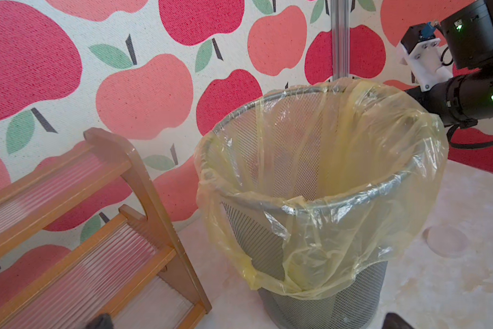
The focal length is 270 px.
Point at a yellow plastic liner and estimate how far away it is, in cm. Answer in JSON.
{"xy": [323, 169], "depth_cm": 42.9}
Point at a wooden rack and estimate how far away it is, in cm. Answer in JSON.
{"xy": [133, 169], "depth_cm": 28.6}
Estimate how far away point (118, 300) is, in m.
0.31
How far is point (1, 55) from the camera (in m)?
0.38
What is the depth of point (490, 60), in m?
0.27
